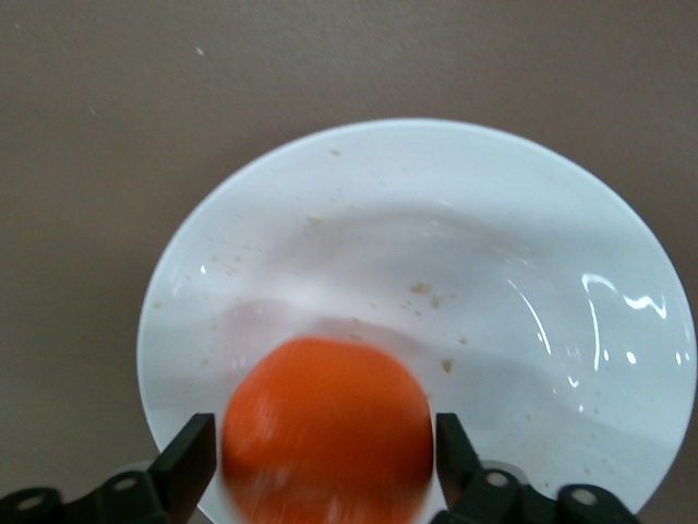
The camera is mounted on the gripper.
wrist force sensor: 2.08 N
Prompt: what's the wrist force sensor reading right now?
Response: 2.08 N

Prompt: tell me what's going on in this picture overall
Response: a shiny white plate sits on a plain brownish surface, with some small crumbs scattered on it. a round orange object is between two black gripper fingers at the bottom of the view.

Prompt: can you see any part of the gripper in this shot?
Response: yes, both fingers

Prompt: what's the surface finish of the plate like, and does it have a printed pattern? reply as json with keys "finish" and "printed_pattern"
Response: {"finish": "glossy", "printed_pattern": false}

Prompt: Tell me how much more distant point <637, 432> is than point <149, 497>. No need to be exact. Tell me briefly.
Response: Just about 9cm.

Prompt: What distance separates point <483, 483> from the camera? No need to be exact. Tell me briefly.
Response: 11cm or so.

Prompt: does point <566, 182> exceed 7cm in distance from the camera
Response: yes

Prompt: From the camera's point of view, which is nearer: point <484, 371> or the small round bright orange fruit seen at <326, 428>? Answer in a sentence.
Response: The small round bright orange fruit seen at <326, 428> is nearer.

